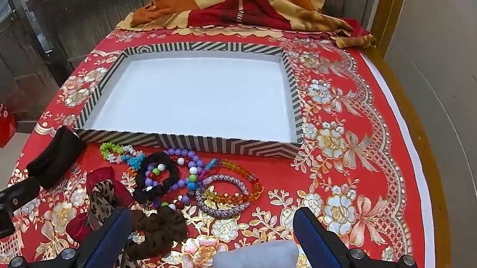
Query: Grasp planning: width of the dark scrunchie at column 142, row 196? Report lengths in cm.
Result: About 6.7 cm
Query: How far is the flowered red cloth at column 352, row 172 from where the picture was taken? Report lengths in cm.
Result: About 24.0 cm
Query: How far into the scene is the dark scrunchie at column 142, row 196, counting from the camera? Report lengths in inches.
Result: About 9.2 in
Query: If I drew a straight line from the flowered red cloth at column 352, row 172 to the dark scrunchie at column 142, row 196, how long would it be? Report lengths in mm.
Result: About 280 mm
